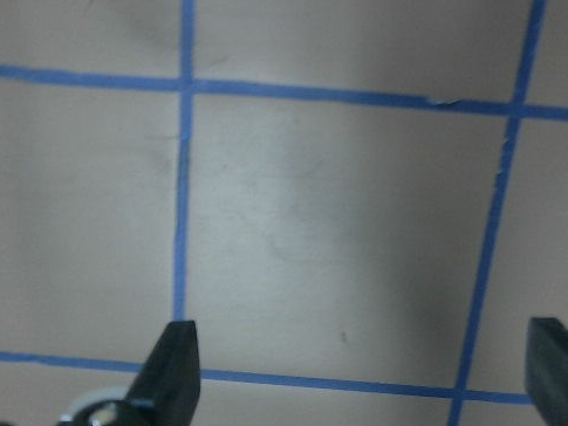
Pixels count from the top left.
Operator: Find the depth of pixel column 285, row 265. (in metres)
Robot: 0.437
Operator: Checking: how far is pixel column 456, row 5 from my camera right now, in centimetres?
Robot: 36.3
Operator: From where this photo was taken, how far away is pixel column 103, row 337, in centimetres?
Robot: 47.2
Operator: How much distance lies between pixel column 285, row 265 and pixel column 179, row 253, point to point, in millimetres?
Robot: 84
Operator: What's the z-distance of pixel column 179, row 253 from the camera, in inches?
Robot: 17.4
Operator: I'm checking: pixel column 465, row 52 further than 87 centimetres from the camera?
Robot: No.
